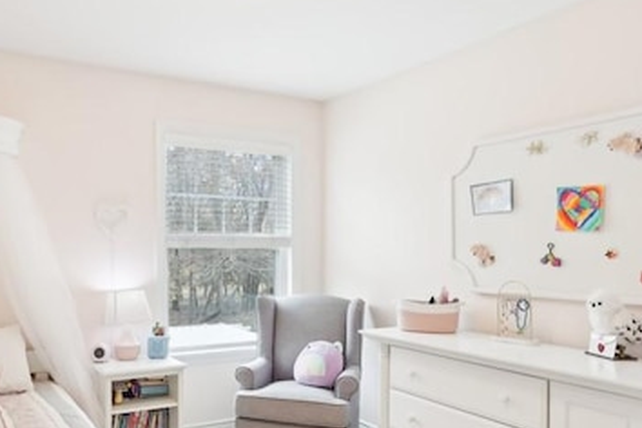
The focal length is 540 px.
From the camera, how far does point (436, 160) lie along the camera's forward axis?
3507mm

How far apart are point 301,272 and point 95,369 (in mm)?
1799

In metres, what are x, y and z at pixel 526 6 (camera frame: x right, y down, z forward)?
(0.96, -0.99, 2.85)

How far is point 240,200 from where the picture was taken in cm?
402

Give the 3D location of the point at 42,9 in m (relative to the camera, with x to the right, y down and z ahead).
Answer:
(-1.38, -1.01, 2.54)

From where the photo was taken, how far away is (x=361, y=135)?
4.06m

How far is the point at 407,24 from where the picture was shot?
299cm

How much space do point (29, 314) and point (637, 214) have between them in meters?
3.02

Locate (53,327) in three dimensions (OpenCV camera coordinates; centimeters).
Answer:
(-150, 63, 276)

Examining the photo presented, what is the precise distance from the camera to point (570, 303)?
280 centimetres

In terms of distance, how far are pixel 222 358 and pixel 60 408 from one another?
153cm

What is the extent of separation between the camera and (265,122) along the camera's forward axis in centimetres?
410

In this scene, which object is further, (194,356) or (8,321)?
(194,356)

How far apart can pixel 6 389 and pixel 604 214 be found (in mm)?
3023

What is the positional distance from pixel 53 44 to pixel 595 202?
9.67 feet

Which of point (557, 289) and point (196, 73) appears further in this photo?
point (196, 73)

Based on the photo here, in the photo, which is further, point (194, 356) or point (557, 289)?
point (194, 356)

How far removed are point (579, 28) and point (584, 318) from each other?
138cm

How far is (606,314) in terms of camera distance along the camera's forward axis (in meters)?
2.50

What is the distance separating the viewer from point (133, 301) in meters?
3.11

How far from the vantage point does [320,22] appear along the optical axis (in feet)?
9.51
